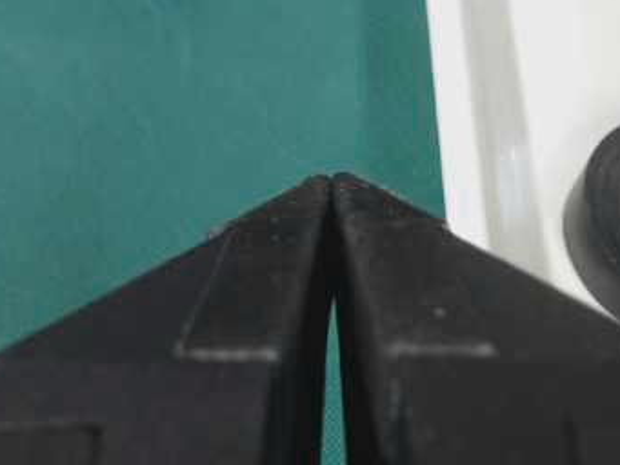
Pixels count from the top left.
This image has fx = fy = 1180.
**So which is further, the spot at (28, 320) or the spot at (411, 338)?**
The spot at (28, 320)

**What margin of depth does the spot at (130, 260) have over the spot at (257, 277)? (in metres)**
0.203 meters

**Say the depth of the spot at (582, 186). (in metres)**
0.323 meters

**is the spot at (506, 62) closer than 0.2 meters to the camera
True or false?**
False

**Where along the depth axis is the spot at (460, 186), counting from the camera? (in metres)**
0.298 meters

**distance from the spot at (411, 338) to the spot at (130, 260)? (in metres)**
0.229 meters

